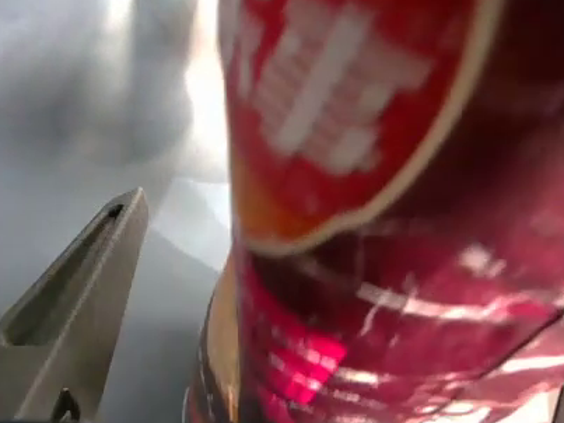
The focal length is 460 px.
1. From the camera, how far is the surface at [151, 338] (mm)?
191 mm
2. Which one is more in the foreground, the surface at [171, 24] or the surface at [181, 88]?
the surface at [181, 88]
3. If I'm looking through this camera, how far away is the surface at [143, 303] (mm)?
200 mm
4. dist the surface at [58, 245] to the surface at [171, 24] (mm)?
214 mm
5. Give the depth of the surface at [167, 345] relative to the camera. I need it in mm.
190 mm
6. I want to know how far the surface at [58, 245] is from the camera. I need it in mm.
214 mm
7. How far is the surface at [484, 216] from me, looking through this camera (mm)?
46 mm
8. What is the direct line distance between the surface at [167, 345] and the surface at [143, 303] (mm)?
23 mm
